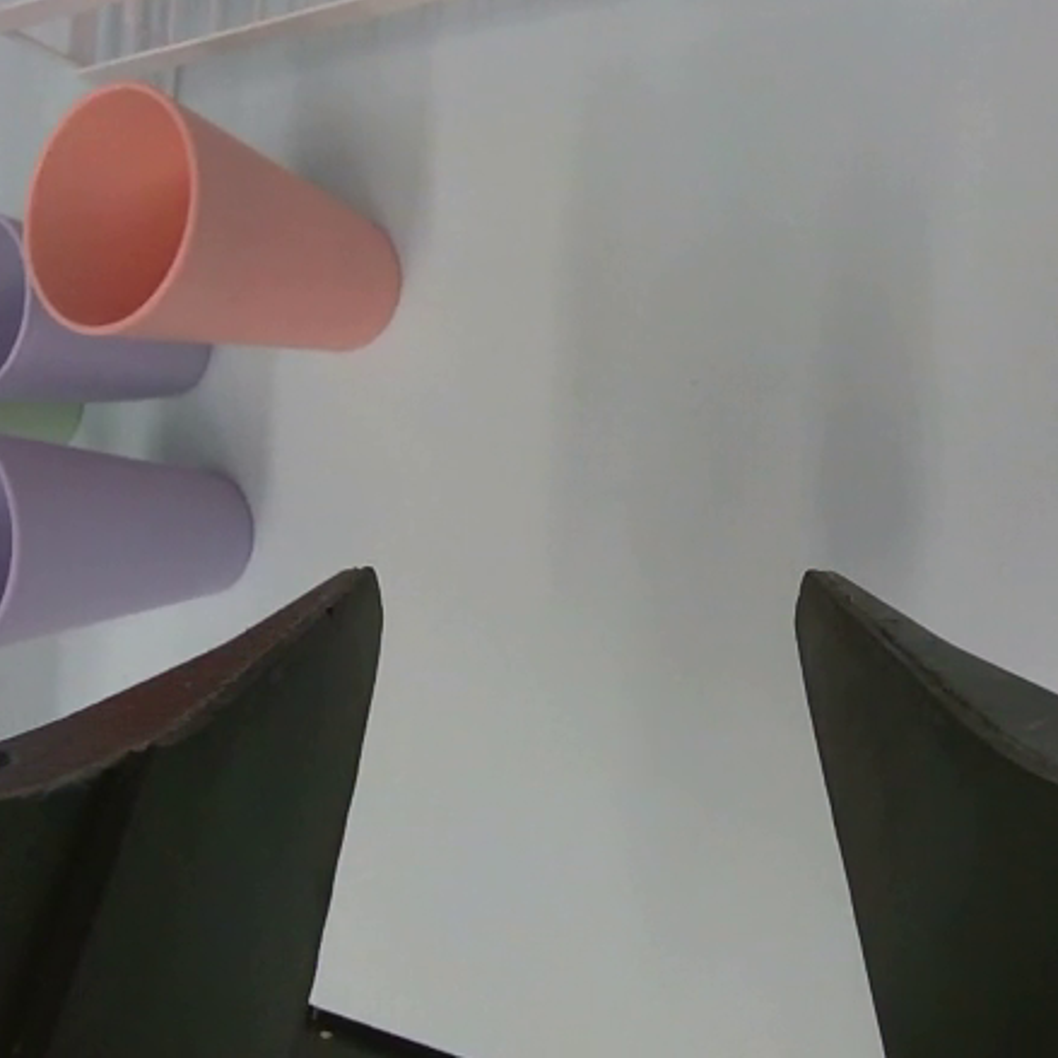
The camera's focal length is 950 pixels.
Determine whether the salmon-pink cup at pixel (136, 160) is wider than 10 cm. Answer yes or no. No.
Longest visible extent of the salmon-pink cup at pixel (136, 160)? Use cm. 13.1 cm.
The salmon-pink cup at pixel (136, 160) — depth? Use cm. 35.0 cm.
